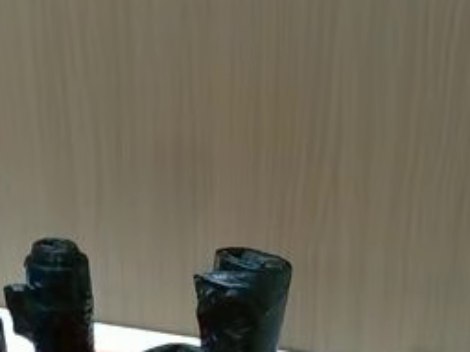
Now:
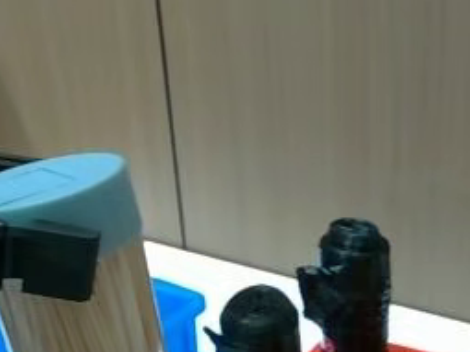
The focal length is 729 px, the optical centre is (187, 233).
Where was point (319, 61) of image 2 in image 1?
[24, 101]
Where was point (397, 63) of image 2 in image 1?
[94, 102]
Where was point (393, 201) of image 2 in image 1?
[100, 229]
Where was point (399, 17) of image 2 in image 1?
[93, 61]
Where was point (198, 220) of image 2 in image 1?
out of view
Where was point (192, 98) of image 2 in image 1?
out of view
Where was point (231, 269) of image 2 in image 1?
out of view
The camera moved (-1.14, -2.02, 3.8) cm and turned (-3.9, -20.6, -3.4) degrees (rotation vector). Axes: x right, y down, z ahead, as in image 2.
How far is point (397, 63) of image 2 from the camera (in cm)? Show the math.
In image 1: (94, 102)
Lens distortion: small
With the camera's turn undone = (94, 102) rotated by (3.9, 20.6, 3.4) degrees = (370, 49)
Shift in x = 370 - 397 = -27 px
Pixels from centre = 370 - 187 = 183 px
Depth = (focal length × move right - pixels from centre × move ahead) / shift = (729 × (-1.14) - 183 × 3.8) / (-27) = (-831.06 - 695.4) / (-27) = -1526.46 / (-27) = 56.5 cm
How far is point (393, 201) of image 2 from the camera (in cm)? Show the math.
In image 1: (100, 229)
Lens distortion: small
With the camera's turn undone = (100, 229) rotated by (3.9, 20.6, 3.4) degrees = (368, 181)
Shift in x = 368 - 393 = -25 px
Pixels from centre = 368 - 187 = 181 px
Depth = (focal length × move right - pixels from centre × move ahead) / shift = (729 × (-1.14) - 181 × 3.8) / (-25) = (-831.06 - 687.8) / (-25) = -1518.86 / (-25) = 60.8 cm
